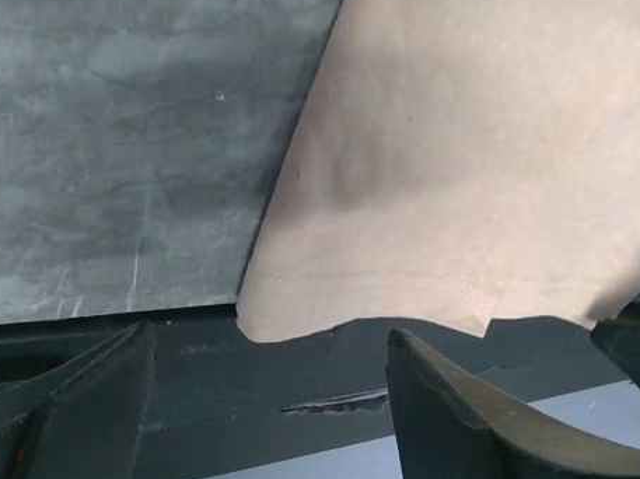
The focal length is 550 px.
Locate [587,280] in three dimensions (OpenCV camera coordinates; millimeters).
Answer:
(133, 21, 279)

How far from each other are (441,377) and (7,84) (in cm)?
11.4

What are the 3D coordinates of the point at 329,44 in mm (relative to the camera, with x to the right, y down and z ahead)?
(2, -51, 147)

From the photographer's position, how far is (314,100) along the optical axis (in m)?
0.155

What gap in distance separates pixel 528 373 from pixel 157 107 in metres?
0.280

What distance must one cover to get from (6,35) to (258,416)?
185 millimetres

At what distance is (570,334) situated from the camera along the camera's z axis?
320 mm

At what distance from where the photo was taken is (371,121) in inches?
6.62

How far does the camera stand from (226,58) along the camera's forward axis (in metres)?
0.138

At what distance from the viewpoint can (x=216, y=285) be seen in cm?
19.0

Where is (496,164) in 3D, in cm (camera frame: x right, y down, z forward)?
(6.3, -2.7, 20.3)

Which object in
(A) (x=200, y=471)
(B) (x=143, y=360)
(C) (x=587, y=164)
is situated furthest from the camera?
(A) (x=200, y=471)

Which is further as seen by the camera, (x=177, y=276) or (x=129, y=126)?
(x=177, y=276)

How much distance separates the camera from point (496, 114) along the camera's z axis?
18.6 centimetres

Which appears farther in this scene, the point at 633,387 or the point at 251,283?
the point at 633,387

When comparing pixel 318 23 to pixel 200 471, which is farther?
pixel 200 471

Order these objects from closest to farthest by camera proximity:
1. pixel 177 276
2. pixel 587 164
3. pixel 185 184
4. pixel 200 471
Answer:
1. pixel 185 184
2. pixel 177 276
3. pixel 587 164
4. pixel 200 471

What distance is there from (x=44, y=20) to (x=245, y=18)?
45mm

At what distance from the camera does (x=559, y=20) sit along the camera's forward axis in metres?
0.170

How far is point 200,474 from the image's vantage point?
26.5cm

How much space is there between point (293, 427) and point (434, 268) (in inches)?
4.21

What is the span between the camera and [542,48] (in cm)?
17.5

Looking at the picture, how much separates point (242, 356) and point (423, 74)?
126 mm
